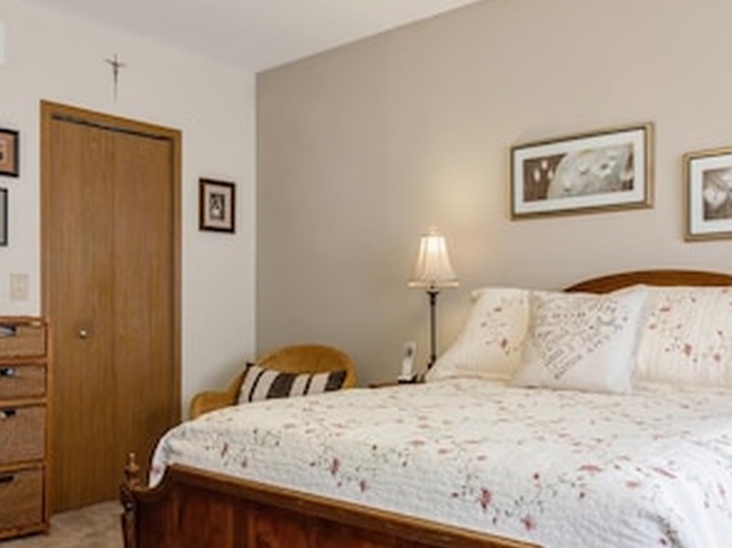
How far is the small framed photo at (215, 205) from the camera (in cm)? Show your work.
Opposite edges: (217, 179), (217, 233)
Actual size ≈ 33.4 cm
Size in pixels = 233 − 179 = 54 px
Focal length ≈ 760 px
Distance = focal length × actual size ÷ size in pixels = 760 × 33.4 ÷ 54 = 470.1 cm
